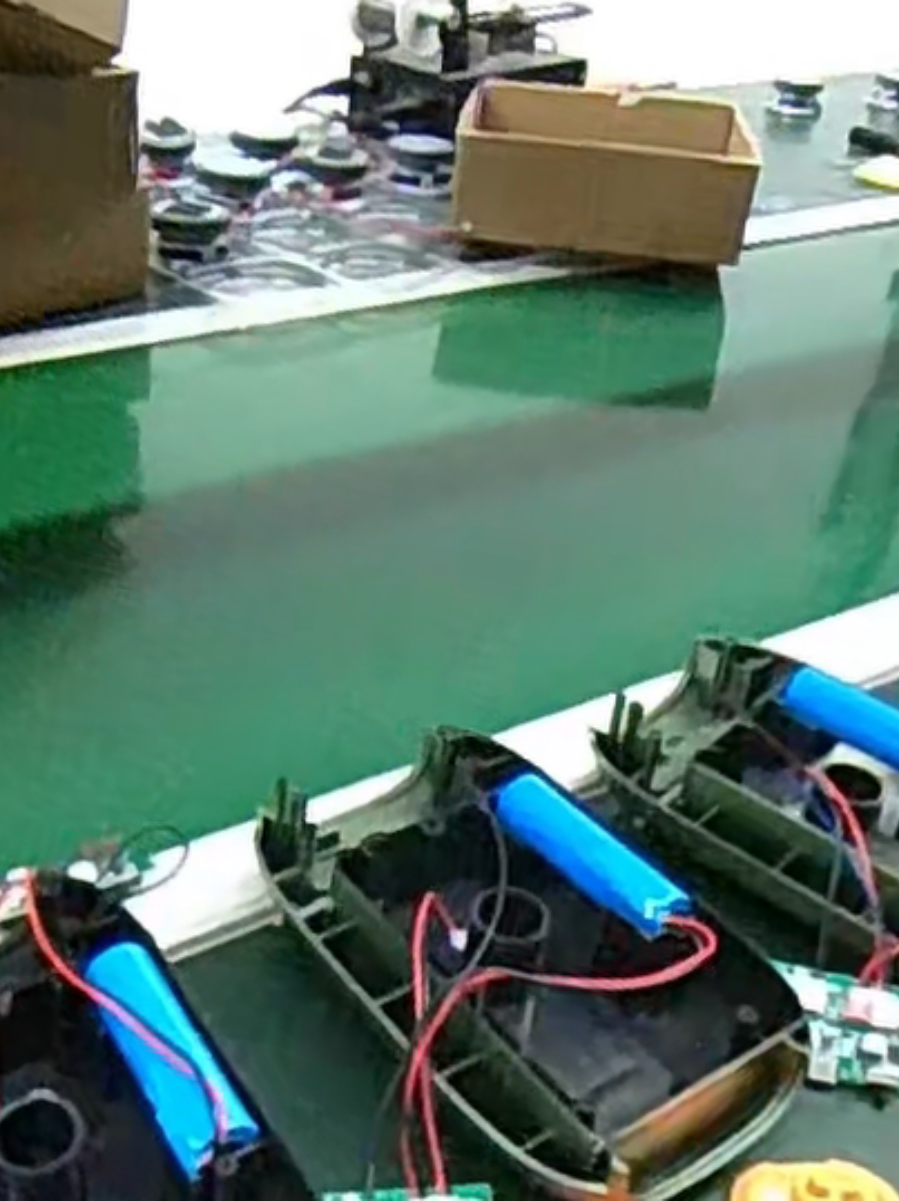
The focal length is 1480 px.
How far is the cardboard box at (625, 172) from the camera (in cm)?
107.5
